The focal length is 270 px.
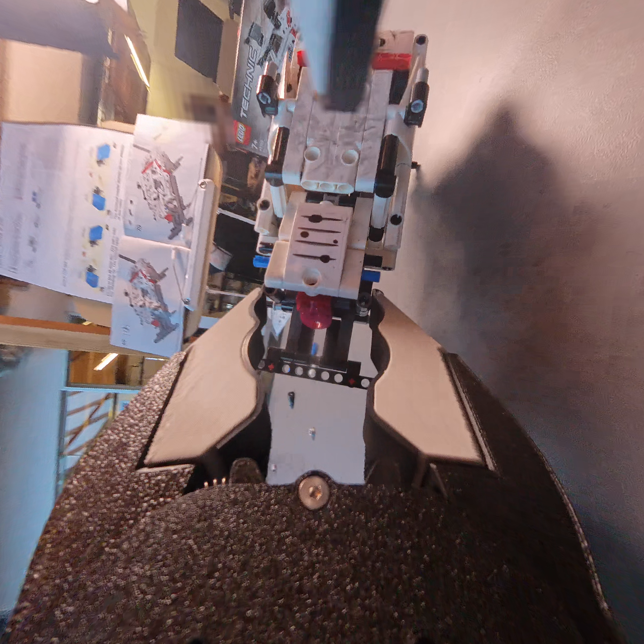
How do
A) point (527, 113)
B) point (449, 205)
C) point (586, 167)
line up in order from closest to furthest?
point (586, 167), point (527, 113), point (449, 205)

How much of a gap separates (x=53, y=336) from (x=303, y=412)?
274.5cm

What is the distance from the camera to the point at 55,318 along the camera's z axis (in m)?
3.194

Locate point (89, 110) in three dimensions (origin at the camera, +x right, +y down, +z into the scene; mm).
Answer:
(-2558, -2326, 2967)

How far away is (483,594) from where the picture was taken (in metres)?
0.041

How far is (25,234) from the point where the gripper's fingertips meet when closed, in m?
0.670

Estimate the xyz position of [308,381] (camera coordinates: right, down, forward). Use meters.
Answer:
(-0.017, 0.074, 0.336)

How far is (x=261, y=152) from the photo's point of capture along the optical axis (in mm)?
489

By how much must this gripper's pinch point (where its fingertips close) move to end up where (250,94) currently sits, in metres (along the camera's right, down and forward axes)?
(-0.116, -0.354, 0.285)

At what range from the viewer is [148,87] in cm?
351.0

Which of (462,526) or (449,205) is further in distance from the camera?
(449,205)

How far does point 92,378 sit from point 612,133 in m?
5.143

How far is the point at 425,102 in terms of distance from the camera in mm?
109

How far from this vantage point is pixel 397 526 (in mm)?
47

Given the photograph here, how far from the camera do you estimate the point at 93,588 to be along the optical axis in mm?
41

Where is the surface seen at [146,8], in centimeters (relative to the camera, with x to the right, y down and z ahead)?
(-207.1, -370.5, 319.3)

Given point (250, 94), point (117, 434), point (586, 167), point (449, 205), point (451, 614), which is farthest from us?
point (250, 94)

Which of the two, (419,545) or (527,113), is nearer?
(419,545)

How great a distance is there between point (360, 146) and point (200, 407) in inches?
4.62

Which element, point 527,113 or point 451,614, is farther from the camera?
point 527,113

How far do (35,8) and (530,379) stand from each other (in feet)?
2.479

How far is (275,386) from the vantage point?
487 mm

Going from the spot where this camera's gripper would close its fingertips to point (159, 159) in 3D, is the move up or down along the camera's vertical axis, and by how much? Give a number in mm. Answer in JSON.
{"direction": "up", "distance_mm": 250}

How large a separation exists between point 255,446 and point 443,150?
0.657 ft

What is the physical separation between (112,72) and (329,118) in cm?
506.7

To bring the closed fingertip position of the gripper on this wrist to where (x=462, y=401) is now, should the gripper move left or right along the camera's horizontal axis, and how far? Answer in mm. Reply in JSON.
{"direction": "right", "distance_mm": 39}

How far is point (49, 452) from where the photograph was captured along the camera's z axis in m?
3.396
